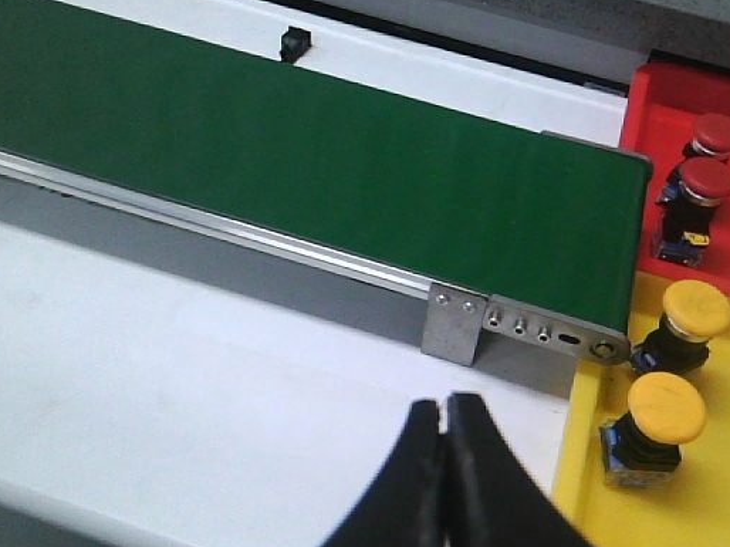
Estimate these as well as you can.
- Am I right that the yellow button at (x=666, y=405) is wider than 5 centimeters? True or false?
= False.
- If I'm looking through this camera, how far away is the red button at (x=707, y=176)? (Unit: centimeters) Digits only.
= 45.9
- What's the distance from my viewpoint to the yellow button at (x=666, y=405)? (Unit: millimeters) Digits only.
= 344
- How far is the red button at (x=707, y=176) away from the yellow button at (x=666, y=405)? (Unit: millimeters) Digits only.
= 182
